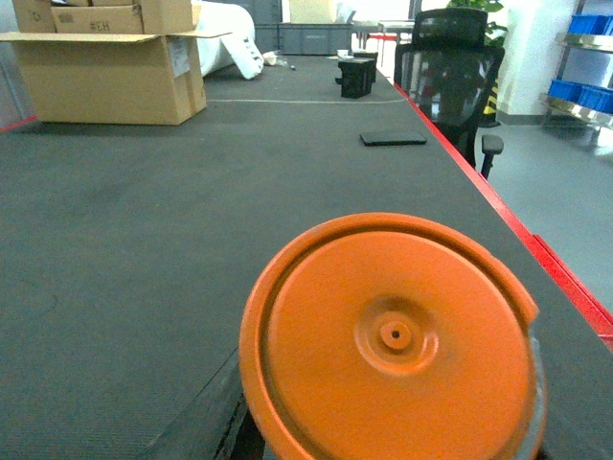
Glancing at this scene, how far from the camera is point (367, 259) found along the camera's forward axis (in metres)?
0.065

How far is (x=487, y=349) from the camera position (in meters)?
0.064

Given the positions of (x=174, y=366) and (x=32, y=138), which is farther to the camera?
(x=32, y=138)

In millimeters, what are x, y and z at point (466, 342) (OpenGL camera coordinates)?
(25, -17, -64)

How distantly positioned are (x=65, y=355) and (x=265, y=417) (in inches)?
17.07

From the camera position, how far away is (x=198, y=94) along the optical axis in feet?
4.254

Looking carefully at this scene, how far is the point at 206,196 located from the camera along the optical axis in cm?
74.2

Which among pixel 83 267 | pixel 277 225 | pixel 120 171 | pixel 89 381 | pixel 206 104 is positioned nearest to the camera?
pixel 89 381

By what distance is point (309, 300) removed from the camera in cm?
6.5

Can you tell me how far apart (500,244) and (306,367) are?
60.8cm

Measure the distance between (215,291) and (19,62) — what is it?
43.74 inches

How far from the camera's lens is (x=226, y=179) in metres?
0.816

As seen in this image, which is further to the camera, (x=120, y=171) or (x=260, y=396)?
(x=120, y=171)

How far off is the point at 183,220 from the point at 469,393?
0.644 meters

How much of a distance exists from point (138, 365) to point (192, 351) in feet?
0.175

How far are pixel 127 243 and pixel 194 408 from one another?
0.588 metres

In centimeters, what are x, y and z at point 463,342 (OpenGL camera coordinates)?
(2.5, -1.7, -6.4)

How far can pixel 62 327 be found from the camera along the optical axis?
17.18 inches

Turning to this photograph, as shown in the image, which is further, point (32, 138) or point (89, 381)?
point (32, 138)

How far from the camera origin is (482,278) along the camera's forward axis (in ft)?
0.214

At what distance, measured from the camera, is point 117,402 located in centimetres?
35.5

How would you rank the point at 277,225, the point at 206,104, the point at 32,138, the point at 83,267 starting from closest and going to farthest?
the point at 83,267, the point at 277,225, the point at 32,138, the point at 206,104

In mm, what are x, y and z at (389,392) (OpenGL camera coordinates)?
(12, -25, -63)
